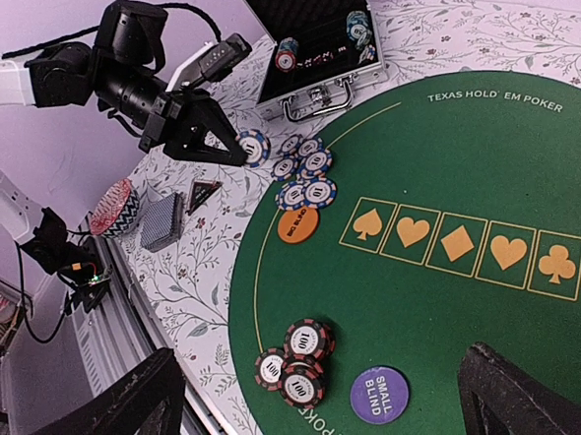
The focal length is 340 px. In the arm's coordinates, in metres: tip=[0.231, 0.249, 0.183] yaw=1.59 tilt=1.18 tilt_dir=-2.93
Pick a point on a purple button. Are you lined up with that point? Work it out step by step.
Purple button: at (379, 395)
Spot straight below the gripper: (419, 397)
Offset right in the image ~ -0.030 m
Offset up in the image ~ 0.007 m
Image right, in the arm's axes = (cos(yaw), sin(yaw)) = (cos(1.59), sin(1.59)) = (-0.019, 1.000)
Image up, in the arm's axes = (-sin(yaw), cos(yaw)) = (-1.000, -0.019)
Move = offset right * image right + offset up * image up = -0.030 * (-0.019, 1.000) + 0.007 * (-1.000, -0.019) = (-0.006, -0.030) m
Target = tip + move = (0.231, 0.249) + (-0.006, -0.030) = (0.225, 0.219) m
Distance to move = sqrt((-0.006)**2 + (-0.030)**2) = 0.031 m
Lined up (within 0.02 m)? 0.031 >= 0.02, so no
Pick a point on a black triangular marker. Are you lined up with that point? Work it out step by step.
Black triangular marker: at (202, 191)
Spot straight below the gripper: (419, 397)
Offset right in the image ~ -0.260 m
Offset up in the image ~ 0.297 m
Image right, in the arm's axes = (cos(yaw), sin(yaw)) = (cos(1.59), sin(1.59)) = (-0.019, 1.000)
Image up, in the arm's axes = (-sin(yaw), cos(yaw)) = (-1.000, -0.019)
Move = offset right * image right + offset up * image up = -0.260 * (-0.019, 1.000) + 0.297 * (-1.000, -0.019) = (-0.292, -0.266) m
Target = tip + move = (0.231, 0.249) + (-0.292, -0.266) = (-0.061, -0.017) m
Distance to move = sqrt((-0.292)**2 + (-0.266)**2) = 0.395 m
Lined up (within 0.02 m)? 0.395 >= 0.02, so no
